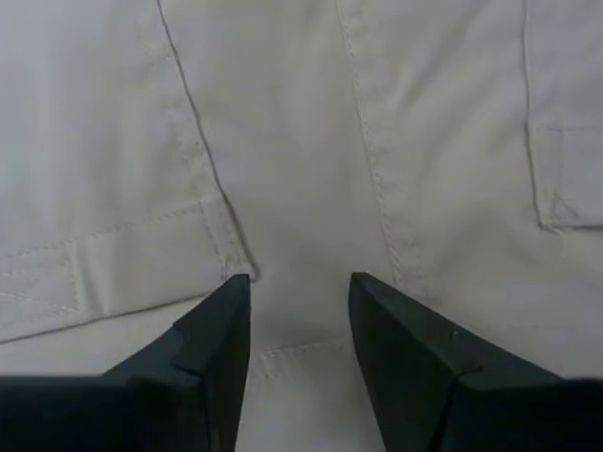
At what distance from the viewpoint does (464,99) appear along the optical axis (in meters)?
0.13

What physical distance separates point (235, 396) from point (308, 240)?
5.6cm

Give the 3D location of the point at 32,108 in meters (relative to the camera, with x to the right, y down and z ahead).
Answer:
(-0.093, -0.040, 0.131)

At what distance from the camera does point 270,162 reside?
12.5cm

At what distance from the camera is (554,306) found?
0.400ft

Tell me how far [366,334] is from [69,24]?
0.14m

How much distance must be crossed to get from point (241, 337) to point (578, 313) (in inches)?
3.86

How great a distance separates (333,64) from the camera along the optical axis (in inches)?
5.08

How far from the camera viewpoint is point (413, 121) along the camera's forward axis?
0.418 feet

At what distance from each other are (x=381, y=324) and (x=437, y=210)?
0.05 meters

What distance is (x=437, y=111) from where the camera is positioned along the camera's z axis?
0.419 ft

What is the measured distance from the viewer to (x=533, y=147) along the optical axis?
0.12 m

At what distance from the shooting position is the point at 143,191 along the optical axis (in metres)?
0.13

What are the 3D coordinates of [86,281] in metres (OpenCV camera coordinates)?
(-0.069, 0.018, 0.123)

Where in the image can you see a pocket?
[598, 163]
